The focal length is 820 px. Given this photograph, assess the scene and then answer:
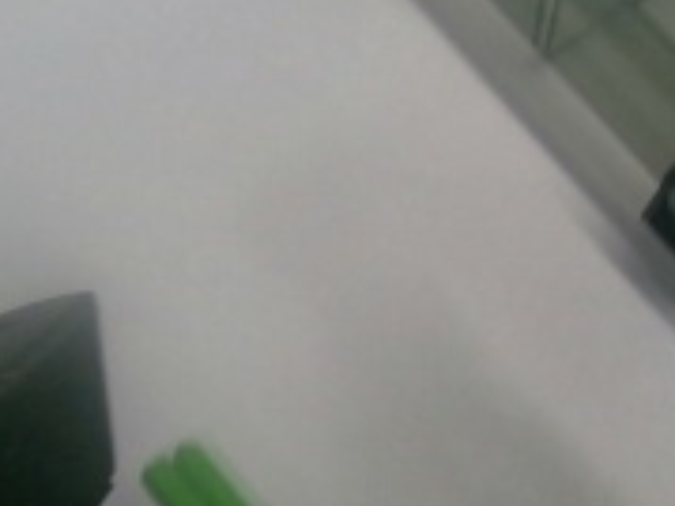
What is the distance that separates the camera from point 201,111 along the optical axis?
0.20 metres

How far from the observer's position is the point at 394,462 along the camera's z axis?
0.541ft

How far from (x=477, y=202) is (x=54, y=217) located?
9.7cm

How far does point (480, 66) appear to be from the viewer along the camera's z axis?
0.638 ft

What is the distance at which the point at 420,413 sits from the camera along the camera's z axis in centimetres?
16.8

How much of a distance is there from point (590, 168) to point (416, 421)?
69 millimetres

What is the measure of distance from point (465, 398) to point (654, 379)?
0.129 ft

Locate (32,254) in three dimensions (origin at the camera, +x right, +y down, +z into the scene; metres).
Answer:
(-0.068, 0.001, 0.192)

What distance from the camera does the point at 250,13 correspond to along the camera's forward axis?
0.681 feet

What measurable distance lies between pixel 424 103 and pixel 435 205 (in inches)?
1.03

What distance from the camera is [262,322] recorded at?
179mm

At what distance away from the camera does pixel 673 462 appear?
15.8 centimetres

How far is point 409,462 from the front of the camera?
0.540 ft

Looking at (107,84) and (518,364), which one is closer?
(518,364)

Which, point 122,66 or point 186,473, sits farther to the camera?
point 122,66

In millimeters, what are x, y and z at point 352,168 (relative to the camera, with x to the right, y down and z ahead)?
(4, -19, 189)

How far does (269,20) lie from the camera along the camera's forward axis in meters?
0.21

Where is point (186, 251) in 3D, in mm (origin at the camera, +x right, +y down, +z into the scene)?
(-33, 0, 187)

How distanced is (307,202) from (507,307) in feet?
0.17

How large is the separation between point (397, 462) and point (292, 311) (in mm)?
40

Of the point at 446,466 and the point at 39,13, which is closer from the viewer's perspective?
the point at 446,466
